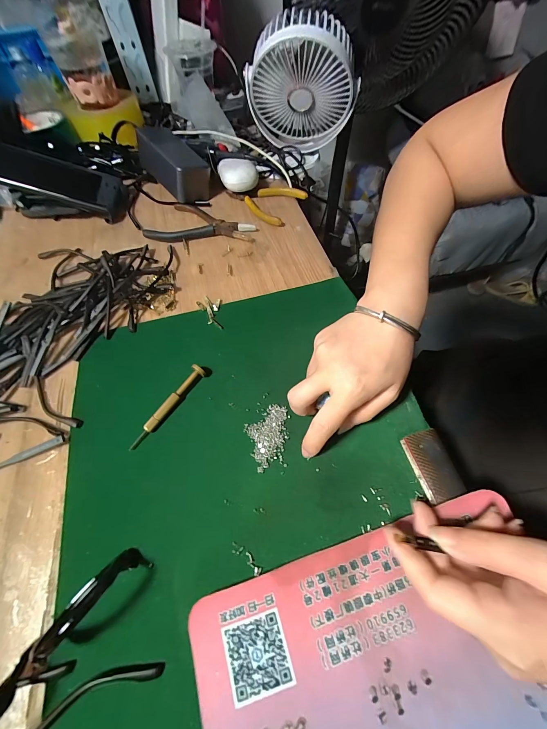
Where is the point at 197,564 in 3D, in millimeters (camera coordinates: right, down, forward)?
(-57, 149, 210)

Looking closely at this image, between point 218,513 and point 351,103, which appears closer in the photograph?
point 218,513

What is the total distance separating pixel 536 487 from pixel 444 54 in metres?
0.948

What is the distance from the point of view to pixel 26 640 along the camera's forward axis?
0.193m

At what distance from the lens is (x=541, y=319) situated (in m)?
1.183

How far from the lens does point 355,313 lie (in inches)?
9.20

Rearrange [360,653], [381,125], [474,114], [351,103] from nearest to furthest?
[360,653] < [474,114] < [351,103] < [381,125]

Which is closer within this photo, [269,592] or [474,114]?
[269,592]

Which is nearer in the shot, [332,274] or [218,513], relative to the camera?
[218,513]

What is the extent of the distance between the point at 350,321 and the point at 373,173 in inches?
48.61

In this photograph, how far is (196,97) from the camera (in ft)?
1.467

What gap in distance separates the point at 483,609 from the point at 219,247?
1.364 feet

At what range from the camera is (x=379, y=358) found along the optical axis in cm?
21.1

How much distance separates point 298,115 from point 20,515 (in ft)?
2.007

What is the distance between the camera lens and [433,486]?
22.4cm

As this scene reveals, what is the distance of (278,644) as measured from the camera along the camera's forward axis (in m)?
0.183

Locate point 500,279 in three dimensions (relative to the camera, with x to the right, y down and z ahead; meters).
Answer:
(1.056, -0.396, 1.317)

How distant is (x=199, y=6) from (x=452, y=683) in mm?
1060

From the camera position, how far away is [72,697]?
6.94 inches

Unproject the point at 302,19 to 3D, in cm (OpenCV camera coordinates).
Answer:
(3.6, -42.3, 34.7)

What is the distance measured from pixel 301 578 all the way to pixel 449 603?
91 mm

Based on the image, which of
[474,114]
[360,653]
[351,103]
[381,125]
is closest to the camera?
[360,653]

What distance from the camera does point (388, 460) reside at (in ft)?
0.787
